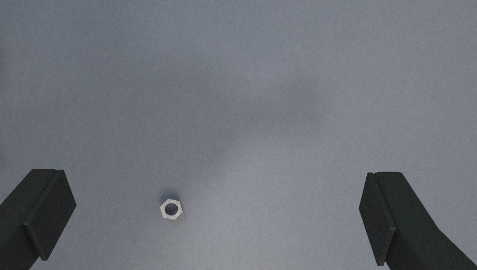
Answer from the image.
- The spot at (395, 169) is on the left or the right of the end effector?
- right
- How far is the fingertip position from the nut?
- 77 mm
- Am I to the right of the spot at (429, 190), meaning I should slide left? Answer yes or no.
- no
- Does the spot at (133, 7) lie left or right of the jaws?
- left
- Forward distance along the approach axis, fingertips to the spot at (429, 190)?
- 69 mm
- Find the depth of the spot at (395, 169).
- 196 mm
